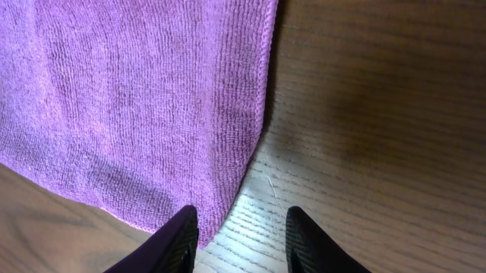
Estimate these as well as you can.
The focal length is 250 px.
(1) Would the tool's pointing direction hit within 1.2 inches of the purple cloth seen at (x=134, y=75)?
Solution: No.
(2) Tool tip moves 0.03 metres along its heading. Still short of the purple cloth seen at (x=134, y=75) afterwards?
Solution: Yes.
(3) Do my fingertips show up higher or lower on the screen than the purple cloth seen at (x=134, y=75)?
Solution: Lower.
